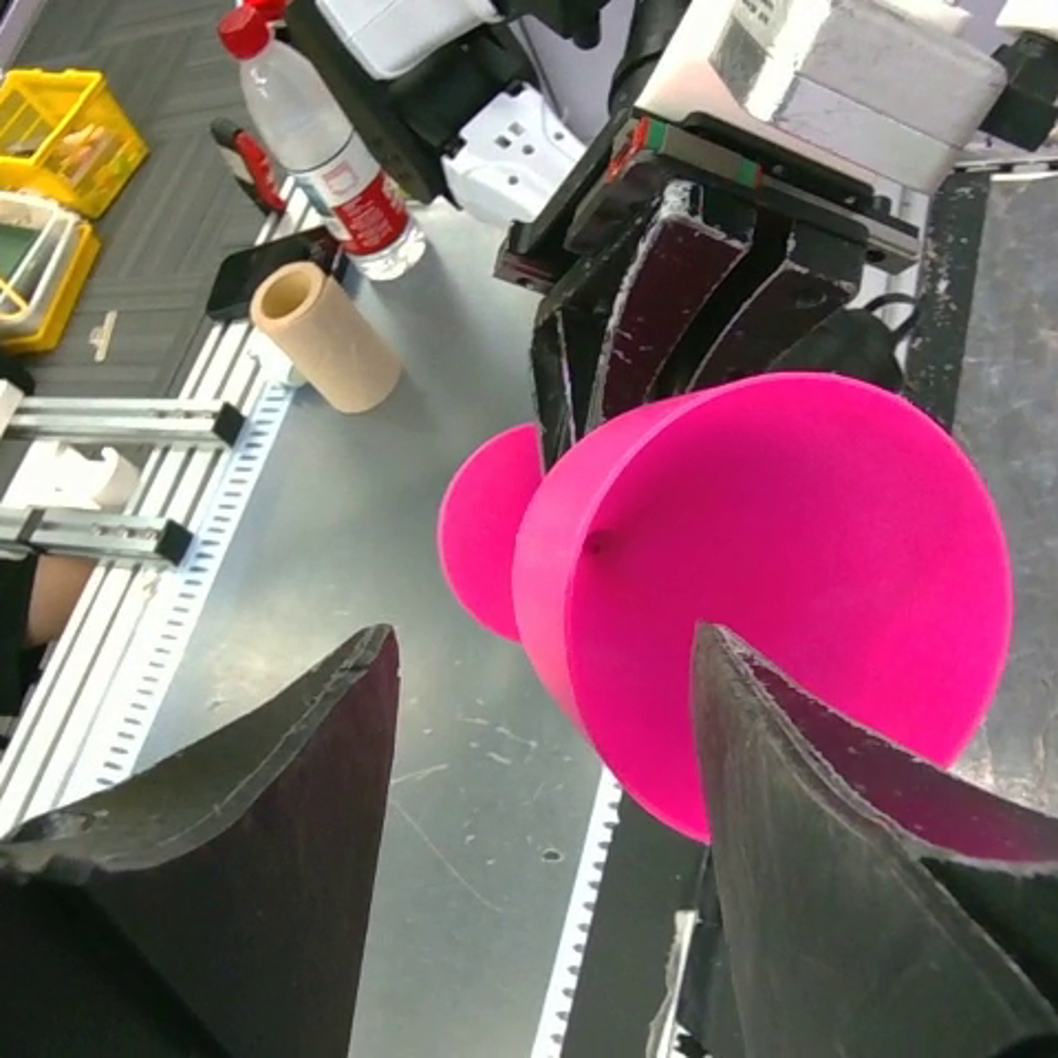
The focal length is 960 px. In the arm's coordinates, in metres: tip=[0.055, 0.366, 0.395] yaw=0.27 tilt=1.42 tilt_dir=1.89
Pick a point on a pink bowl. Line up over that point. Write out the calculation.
Pink bowl: pixel (772, 508)
Going straight down, the gripper lands at: (557, 657)
Error right in the picture ≈ 0.034 m
Error up in the picture ≈ 0.037 m
Picture right, in the arm's axes = (cos(yaw), sin(yaw)) = (cos(0.27), sin(0.27)) = (0.964, 0.267)
Picture up, in the arm's axes = (-sin(yaw), cos(yaw)) = (-0.267, 0.964)
Move = error right × picture right + error up × picture up = 0.034 × (0.964, 0.267) + 0.037 × (-0.267, 0.964) = (0.023, 0.045) m
New position = tip + move = (0.055, 0.366) + (0.023, 0.045) = (0.078, 0.411) m
Distance to move = √(0.023² + 0.045²) = 0.051 m
Lined up before moving (within 0.02 m)? 0.051 ≥ 0.02, so no
